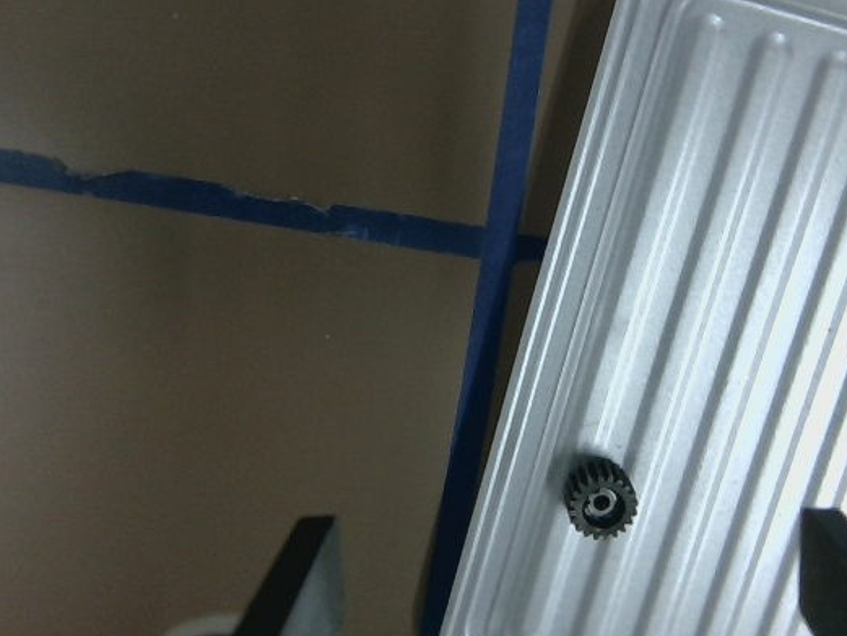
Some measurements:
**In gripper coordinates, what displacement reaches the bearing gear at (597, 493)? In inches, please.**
It's 0.6 inches right, 0.9 inches down and 2.7 inches forward in the gripper's frame.

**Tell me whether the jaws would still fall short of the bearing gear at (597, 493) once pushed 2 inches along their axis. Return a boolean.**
true

